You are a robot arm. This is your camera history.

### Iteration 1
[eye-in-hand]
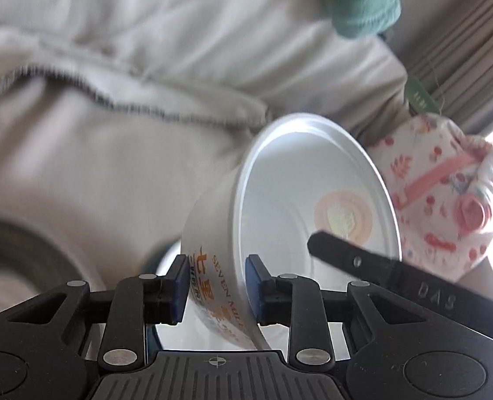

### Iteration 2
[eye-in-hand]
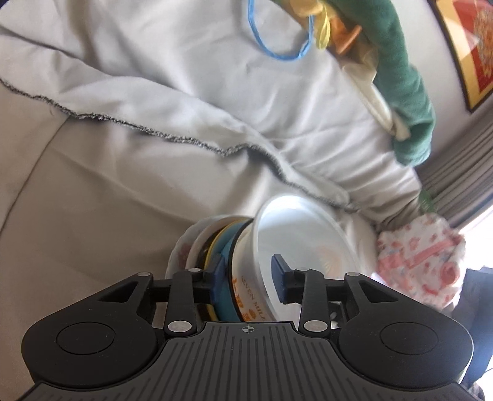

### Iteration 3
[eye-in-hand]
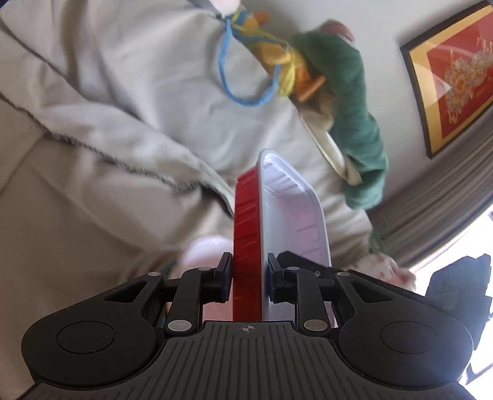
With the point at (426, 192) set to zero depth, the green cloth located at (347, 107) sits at -54.6cm.
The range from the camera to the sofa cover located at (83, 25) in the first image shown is 35.4cm.
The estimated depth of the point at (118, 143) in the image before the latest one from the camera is 26.8cm.
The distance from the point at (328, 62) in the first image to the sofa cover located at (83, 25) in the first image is 45.0cm.
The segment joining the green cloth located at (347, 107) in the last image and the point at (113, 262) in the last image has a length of 54.2cm.
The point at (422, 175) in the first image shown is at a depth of 64.3cm.
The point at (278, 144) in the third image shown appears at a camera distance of 53.5cm.
